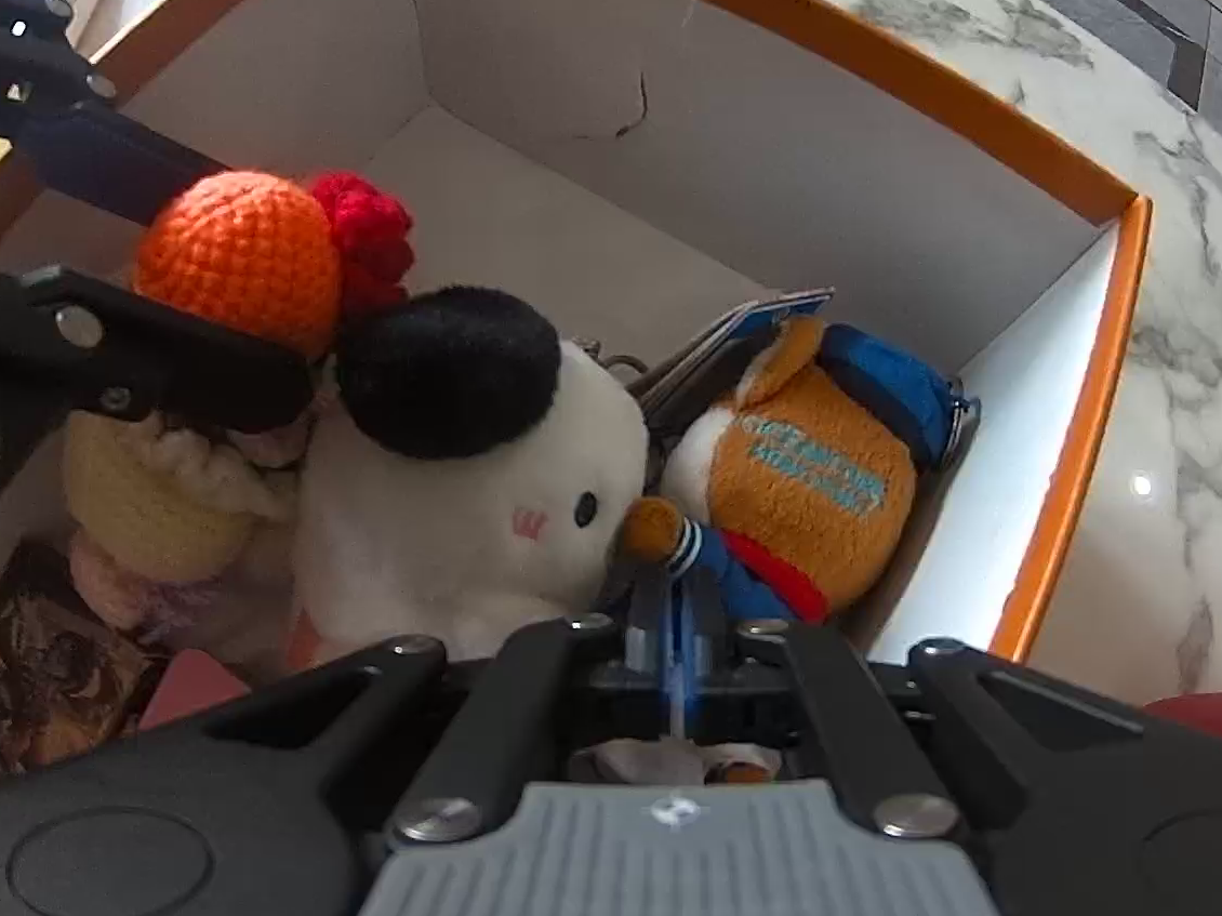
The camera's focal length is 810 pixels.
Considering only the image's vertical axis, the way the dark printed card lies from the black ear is down.
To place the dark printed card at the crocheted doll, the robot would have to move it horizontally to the right in the image.
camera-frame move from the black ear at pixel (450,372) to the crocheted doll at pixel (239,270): 34 mm left, 16 mm up and 12 mm back
